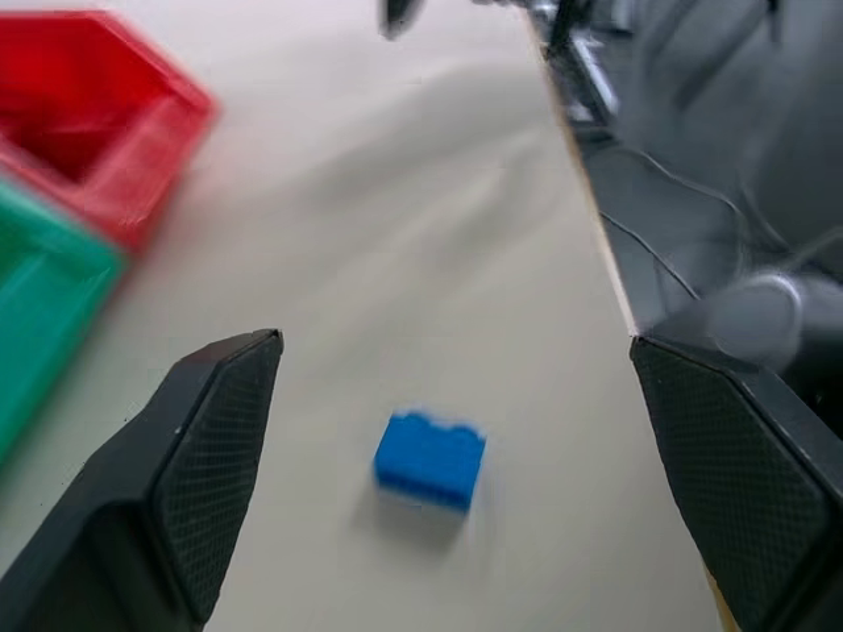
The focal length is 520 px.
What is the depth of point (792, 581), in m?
0.061
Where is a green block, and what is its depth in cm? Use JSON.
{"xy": [59, 273], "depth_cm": 19.3}
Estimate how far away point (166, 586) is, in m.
0.062
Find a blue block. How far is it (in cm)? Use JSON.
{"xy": [428, 461], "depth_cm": 16.2}
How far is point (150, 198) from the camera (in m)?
0.237
